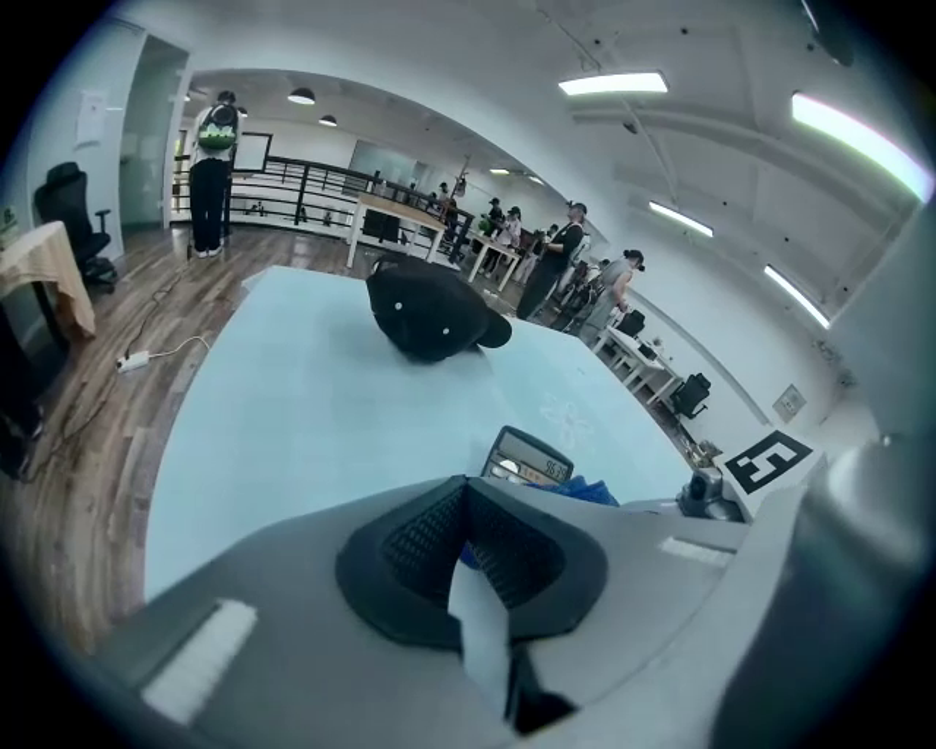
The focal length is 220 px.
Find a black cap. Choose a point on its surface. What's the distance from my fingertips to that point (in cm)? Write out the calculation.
Where the fingertips would meet: at (482, 472), depth: about 11.0 cm
Black cap: at (427, 310), depth: about 27.0 cm
Forward = object depth - fingertip depth = 27.0 - 11.0 = 16.0 cm
Right of the fingertips: about -5.8 cm
Down from the fingertips: about -13.0 cm
Total distance = sqrt(forward^2 + right^2 + down^2) = sqrt(16.0^2 + (-5.8)^2 + (-13.0)^2) = 21.4 cm
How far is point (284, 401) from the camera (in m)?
0.21
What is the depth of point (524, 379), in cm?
47.5
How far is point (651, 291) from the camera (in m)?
3.86
